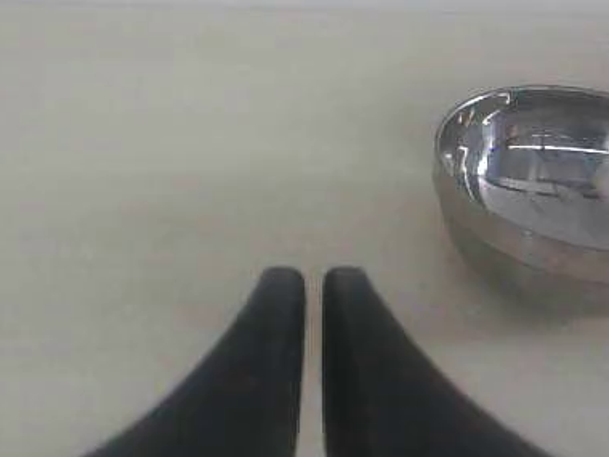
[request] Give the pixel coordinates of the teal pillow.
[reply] Teal pillow not visible
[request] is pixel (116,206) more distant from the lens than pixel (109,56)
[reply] No
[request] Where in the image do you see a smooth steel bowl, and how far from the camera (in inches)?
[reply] (588,196), 15.3 inches
